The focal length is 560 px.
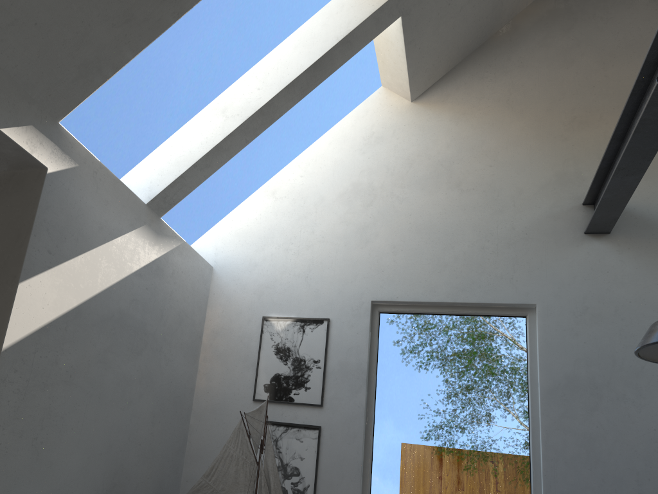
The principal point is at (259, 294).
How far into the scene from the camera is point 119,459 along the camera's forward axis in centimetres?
302

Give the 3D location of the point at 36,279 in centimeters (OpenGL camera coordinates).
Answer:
(-96, 7, -242)

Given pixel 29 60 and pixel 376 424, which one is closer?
pixel 29 60

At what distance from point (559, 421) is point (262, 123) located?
93.7 inches

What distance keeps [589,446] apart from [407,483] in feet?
3.30

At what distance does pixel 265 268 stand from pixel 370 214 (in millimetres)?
825

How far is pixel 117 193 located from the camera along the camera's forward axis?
118 inches

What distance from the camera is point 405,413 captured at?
349cm

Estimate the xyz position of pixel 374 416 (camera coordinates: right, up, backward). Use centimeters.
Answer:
(72, -76, -354)

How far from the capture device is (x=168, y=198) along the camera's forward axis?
10.9 ft

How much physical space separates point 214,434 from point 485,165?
2.55m

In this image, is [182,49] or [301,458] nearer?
[301,458]

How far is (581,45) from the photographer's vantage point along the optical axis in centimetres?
380

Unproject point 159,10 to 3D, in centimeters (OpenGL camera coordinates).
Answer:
(-42, 123, -243)

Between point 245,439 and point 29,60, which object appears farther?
point 245,439

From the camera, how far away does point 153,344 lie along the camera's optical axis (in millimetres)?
3351

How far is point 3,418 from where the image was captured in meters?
2.25

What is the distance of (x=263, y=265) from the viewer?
4025 mm

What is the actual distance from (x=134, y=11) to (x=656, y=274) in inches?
122

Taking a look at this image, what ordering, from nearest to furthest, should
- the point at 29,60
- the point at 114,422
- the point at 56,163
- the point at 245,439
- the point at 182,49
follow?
the point at 29,60 < the point at 56,163 < the point at 114,422 < the point at 245,439 < the point at 182,49

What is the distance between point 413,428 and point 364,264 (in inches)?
43.6

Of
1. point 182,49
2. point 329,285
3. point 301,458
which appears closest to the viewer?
point 301,458

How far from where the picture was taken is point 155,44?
10409 mm
